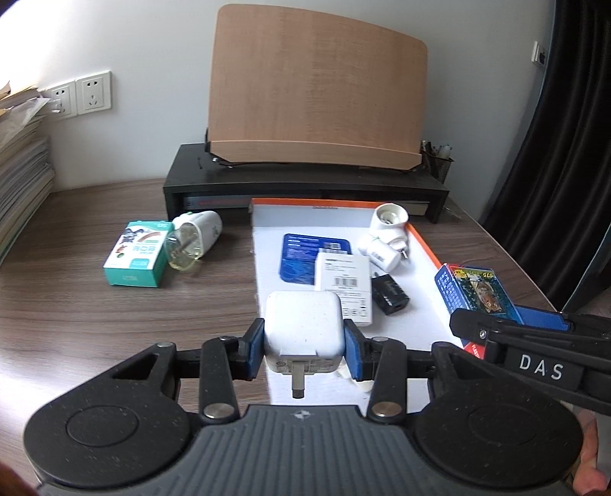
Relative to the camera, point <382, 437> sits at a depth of 51 mm.
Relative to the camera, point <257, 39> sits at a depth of 348 mm.
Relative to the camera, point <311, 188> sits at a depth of 420 mm.
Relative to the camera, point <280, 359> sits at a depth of 127 mm.
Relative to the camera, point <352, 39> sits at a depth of 380 mm.
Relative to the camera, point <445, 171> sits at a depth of 619 mm.
